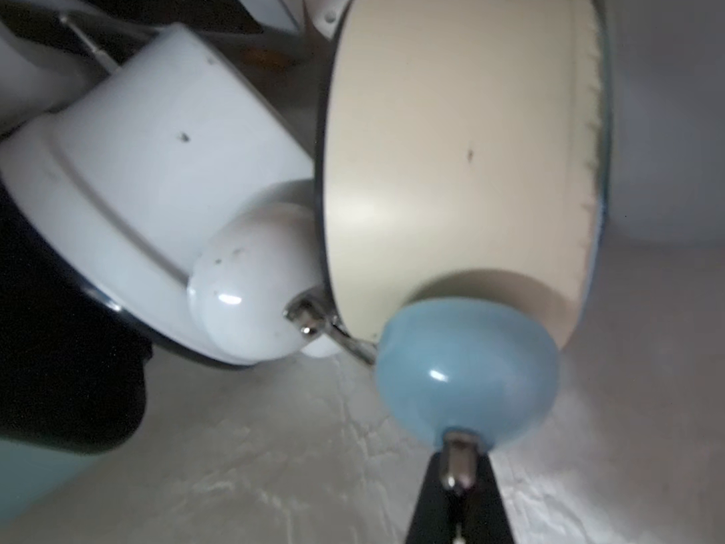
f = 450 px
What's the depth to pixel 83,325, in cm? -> 11.7 centimetres or so.
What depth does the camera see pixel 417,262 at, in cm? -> It's 7.9 centimetres away.
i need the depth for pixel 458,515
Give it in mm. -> About 81 millimetres from the camera.
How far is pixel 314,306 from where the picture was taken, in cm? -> About 10.0 centimetres from the camera.
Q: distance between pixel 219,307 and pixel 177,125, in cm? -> approx 3.8 centimetres
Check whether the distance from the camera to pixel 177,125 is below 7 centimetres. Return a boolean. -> False
